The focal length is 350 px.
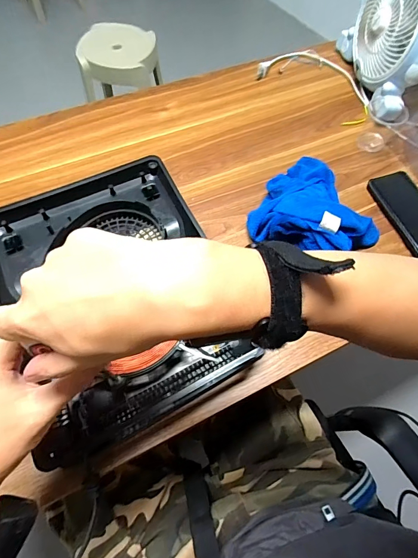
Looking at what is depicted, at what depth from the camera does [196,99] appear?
2.262 feet

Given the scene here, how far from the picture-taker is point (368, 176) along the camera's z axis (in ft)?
2.018

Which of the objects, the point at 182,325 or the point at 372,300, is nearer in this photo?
the point at 182,325

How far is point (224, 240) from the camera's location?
21.33 inches

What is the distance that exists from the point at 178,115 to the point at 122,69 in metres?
0.689

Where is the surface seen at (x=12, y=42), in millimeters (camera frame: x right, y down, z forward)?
(-1178, -1427, 2127)

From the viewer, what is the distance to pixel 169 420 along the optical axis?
0.439m

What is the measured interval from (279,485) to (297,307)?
45.4cm

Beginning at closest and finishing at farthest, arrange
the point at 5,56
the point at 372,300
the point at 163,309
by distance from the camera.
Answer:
the point at 163,309 < the point at 372,300 < the point at 5,56

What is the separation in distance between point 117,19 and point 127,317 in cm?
269.3

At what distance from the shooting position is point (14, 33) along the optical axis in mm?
2113

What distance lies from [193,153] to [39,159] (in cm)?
26.7

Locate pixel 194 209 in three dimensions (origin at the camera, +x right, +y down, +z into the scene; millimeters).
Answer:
(-21, -111, 559)

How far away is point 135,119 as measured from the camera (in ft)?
2.139

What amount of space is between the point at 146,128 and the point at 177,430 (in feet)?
1.670

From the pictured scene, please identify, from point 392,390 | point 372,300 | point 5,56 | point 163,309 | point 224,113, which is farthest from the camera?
point 5,56

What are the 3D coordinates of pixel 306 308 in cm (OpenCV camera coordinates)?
(5.8, 1.7, 20.8)

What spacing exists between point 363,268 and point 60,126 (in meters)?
0.614

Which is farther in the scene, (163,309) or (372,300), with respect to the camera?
(372,300)

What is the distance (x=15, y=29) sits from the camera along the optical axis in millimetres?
2109

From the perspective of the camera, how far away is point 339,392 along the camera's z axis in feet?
2.802

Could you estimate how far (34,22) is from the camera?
2.105m

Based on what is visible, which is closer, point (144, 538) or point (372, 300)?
point (372, 300)
